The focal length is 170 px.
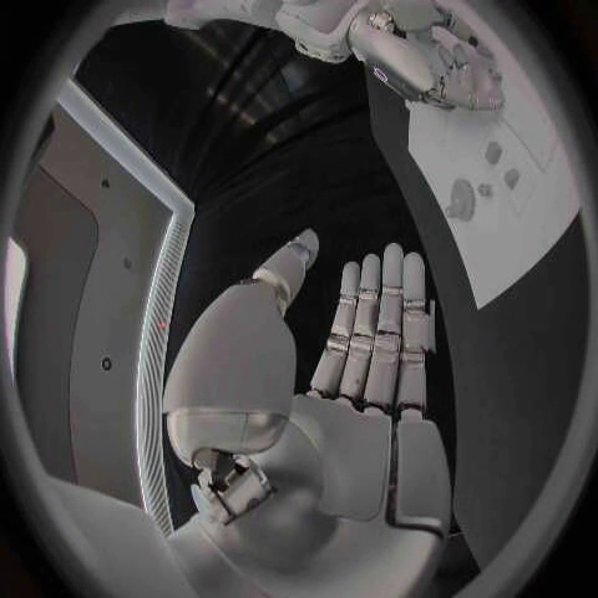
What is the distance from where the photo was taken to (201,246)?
115.2 cm

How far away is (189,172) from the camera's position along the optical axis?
42.82 inches

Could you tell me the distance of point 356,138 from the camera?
0.814 metres

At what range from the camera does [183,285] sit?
114.1cm

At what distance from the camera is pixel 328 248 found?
72.5 cm

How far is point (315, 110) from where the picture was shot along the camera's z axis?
2.906 ft

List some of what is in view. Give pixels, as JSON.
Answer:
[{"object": "task board", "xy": [522, 236]}]

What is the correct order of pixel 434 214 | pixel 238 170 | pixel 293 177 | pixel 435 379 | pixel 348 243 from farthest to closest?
pixel 238 170 > pixel 293 177 > pixel 348 243 > pixel 435 379 > pixel 434 214

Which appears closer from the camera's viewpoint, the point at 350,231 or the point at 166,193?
the point at 350,231

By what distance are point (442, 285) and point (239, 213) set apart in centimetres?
111.7

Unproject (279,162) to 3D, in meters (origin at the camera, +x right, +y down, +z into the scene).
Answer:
(-0.151, -0.743, 1.014)

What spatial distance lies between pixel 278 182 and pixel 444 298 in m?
0.994

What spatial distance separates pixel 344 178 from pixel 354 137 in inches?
11.95

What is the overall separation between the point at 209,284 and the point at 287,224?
1.888ft

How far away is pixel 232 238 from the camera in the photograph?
100.3 centimetres

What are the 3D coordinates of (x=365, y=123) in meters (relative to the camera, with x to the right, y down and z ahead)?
(0.400, -0.890, 0.821)

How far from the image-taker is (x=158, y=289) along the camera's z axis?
41.52 inches

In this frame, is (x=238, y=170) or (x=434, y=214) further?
(x=238, y=170)
